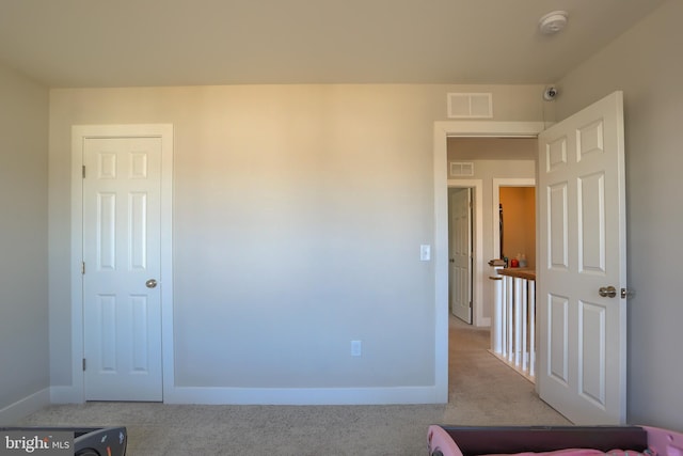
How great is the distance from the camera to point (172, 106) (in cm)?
262

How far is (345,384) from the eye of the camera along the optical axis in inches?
101

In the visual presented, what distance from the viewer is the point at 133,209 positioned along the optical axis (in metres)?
2.63

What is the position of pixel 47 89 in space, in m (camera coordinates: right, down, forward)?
(-2.27, -1.07, 2.61)

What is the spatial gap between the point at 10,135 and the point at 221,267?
5.46 feet

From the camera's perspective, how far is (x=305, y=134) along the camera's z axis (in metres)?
2.61

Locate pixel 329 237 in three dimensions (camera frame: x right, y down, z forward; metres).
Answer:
(-0.09, 0.07, 2.60)

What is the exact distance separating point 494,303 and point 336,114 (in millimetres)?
2668

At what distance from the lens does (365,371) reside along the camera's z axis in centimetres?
258

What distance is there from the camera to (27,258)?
2.42m

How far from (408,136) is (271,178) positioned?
1.10m

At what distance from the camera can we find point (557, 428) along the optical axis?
154cm

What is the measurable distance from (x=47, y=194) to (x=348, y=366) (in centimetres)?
266

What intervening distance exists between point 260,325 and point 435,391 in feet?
4.66

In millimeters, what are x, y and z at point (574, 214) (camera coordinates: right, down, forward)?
(1507, -90, 2188)

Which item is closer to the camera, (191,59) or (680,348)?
(680,348)

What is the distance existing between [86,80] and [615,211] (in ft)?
11.8

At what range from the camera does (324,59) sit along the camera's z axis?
88.7 inches

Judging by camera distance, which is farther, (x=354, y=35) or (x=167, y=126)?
(x=167, y=126)

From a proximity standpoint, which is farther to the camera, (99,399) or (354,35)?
(99,399)

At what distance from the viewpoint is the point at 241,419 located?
7.70 ft
